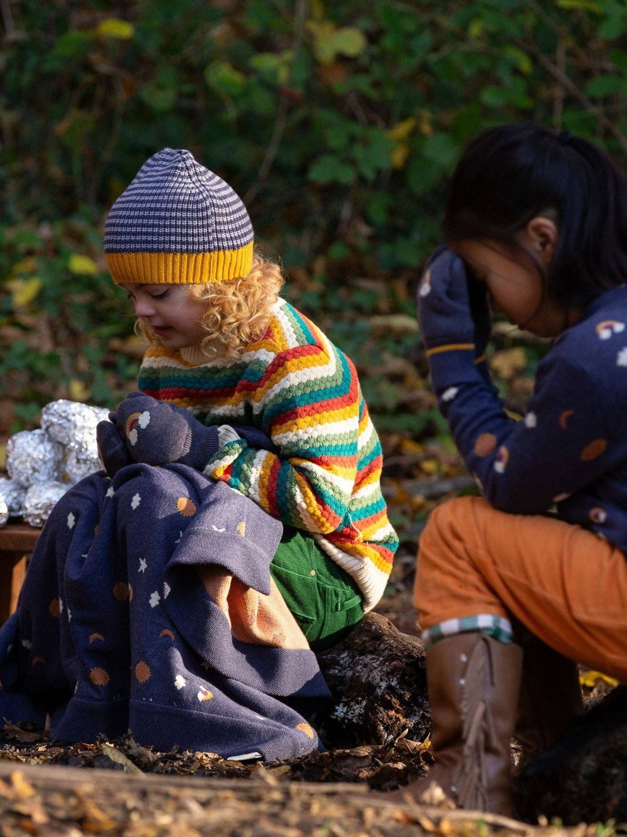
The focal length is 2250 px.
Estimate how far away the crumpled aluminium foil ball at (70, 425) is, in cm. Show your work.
Endpoints: (45, 405), (105, 419)
True span ~ 18.5 cm
Span in pixels = sqrt((105 - 45)**2 + (419 - 405)**2) = 62 px
Distance = focal length * true span / span in pixels = 2250 * 18.5 / 62 = 671.4 cm
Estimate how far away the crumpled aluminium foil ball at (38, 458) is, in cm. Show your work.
Endpoints: (27, 431), (27, 488)
True span ~ 17.5 cm
Span in pixels = 488 - 431 = 57 px
Distance = focal length * true span / span in pixels = 2250 * 17.5 / 57 = 690.8 cm
